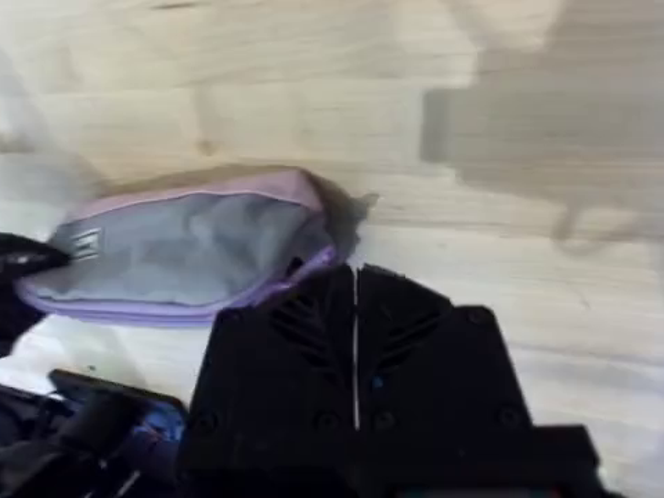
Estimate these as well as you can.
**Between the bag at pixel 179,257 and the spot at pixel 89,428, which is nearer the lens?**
bag at pixel 179,257

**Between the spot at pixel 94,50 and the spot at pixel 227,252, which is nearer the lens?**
spot at pixel 227,252

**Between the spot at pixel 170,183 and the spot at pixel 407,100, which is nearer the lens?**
spot at pixel 407,100

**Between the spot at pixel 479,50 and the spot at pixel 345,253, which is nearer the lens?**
spot at pixel 479,50

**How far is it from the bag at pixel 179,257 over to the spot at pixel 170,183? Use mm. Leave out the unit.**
104

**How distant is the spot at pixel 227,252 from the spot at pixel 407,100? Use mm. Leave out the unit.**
123

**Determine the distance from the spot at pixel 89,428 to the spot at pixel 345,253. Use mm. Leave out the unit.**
396

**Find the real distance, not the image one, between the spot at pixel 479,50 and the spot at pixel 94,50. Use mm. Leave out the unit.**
236

